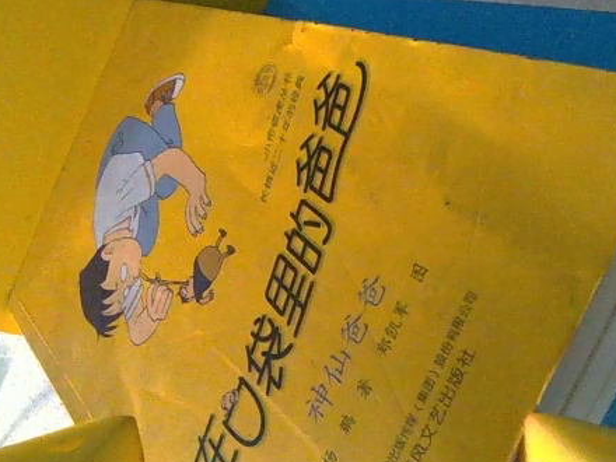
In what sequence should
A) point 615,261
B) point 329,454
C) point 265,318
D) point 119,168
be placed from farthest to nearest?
point 119,168 > point 265,318 > point 329,454 > point 615,261

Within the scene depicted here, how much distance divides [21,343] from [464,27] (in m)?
0.61

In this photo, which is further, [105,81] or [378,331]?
[105,81]

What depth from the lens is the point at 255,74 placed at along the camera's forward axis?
16.1 centimetres

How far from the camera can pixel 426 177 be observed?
11.3 centimetres

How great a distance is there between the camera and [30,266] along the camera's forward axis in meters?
0.23

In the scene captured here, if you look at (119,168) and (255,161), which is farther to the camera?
(119,168)

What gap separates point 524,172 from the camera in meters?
0.10

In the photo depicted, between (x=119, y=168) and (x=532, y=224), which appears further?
(x=119, y=168)

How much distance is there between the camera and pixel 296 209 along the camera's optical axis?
0.14 m

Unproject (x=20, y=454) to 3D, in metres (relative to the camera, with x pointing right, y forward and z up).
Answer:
(-0.040, 0.075, -0.031)

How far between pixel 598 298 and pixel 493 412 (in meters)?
0.03

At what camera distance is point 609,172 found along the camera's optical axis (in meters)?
0.09

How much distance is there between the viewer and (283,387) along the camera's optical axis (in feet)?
0.41

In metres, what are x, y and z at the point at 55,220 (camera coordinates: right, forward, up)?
(-0.104, 0.227, 0.004)

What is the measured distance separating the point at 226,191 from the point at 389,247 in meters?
0.06

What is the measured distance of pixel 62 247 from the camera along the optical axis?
0.714 ft

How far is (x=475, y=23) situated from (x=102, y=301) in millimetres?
155

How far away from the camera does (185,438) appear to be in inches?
5.55

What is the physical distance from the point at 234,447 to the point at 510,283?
0.247ft

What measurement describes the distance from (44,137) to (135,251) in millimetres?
80

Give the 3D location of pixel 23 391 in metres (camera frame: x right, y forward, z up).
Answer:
(-0.301, 0.578, -0.170)

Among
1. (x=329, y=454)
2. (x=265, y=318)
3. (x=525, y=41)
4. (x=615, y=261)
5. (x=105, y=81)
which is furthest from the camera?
(x=105, y=81)
